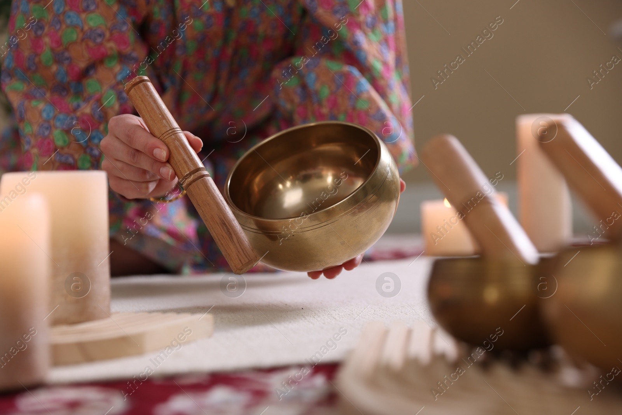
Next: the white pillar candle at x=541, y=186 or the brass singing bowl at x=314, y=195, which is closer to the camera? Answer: the brass singing bowl
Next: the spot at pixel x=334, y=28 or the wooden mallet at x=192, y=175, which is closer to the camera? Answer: the wooden mallet at x=192, y=175
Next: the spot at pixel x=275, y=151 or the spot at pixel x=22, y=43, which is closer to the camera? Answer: the spot at pixel x=275, y=151
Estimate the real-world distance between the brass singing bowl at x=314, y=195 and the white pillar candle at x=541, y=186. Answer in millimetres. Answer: Around 412 mm.
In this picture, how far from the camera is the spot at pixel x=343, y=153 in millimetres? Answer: 800 mm, roughly.
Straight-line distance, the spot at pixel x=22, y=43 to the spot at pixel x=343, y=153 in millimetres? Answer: Looks like 416 mm.
